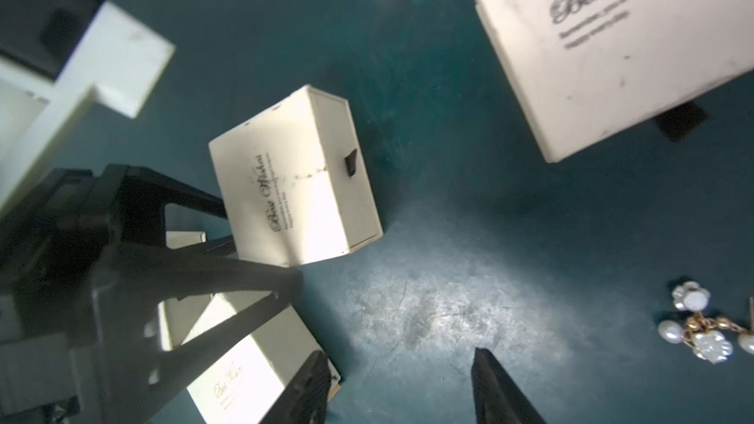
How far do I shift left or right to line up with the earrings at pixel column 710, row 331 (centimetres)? right by 12.9
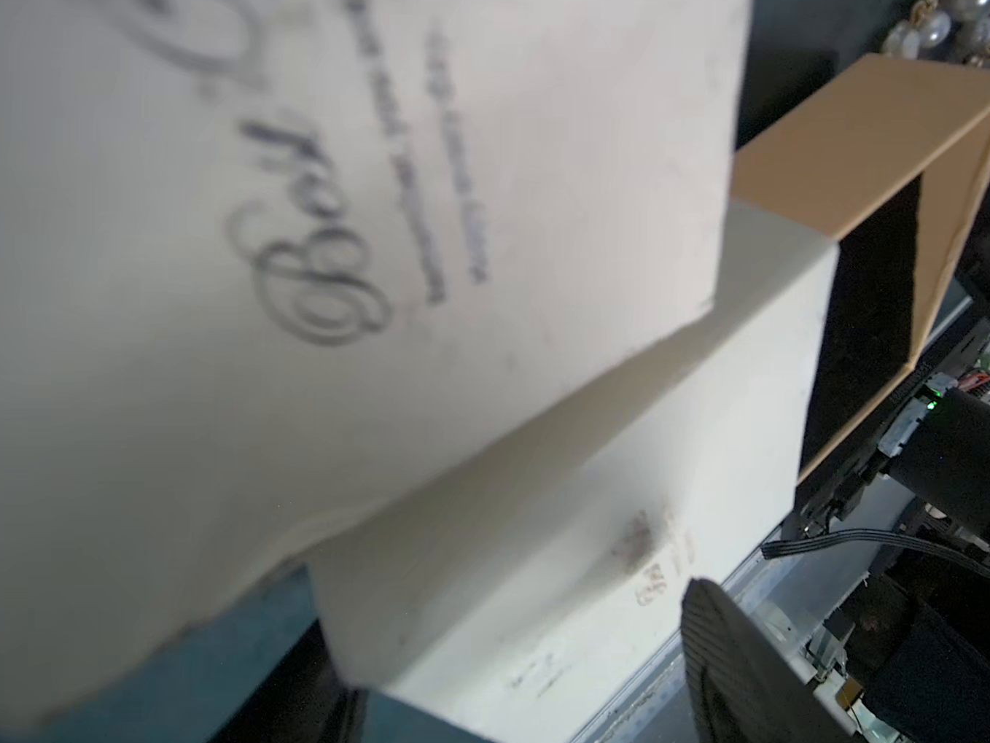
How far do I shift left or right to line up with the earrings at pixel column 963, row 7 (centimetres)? right by 10.5
